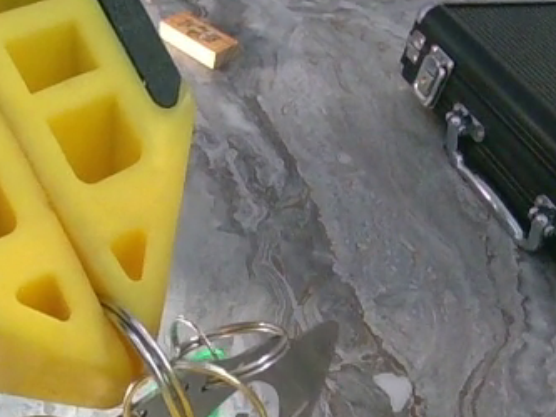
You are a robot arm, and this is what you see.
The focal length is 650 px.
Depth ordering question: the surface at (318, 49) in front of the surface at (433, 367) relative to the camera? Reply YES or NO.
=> NO
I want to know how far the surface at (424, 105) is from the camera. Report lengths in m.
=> 0.521 m
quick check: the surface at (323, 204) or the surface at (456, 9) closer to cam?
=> the surface at (323, 204)
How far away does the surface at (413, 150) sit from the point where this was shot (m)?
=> 0.476 m
